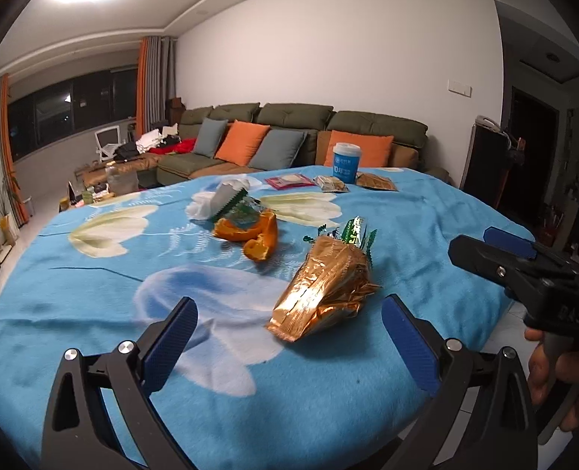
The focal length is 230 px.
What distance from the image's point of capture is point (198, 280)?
0.608 ft

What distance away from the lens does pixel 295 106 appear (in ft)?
5.266

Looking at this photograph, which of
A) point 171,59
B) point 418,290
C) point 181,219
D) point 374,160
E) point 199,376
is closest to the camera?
point 199,376

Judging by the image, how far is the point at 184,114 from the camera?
2.492 meters

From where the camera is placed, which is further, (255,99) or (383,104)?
(255,99)

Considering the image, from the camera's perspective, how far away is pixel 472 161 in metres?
1.010

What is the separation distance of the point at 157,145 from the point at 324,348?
284.8 centimetres

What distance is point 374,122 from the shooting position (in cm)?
126.3

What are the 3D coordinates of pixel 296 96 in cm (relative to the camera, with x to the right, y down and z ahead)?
(6.5, -119.0, 170.6)

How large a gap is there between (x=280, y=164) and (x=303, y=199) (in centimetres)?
121.3

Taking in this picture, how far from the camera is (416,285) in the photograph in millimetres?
188

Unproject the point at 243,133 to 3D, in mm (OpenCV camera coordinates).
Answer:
(-382, -840, 1746)

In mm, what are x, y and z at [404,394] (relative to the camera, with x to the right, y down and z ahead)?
(71, 99, 103)

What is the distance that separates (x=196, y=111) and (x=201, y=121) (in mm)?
308

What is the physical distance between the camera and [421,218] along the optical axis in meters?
0.306

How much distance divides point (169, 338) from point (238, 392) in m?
0.061

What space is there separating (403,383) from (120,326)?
204mm

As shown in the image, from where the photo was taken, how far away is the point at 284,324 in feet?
0.469

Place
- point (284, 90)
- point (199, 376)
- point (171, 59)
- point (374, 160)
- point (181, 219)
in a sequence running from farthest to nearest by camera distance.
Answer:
point (171, 59) → point (284, 90) → point (374, 160) → point (181, 219) → point (199, 376)

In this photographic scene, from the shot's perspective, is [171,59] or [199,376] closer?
[199,376]

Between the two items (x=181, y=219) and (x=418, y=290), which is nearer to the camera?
(x=418, y=290)

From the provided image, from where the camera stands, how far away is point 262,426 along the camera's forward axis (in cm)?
8.9

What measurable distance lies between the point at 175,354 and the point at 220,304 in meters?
0.089
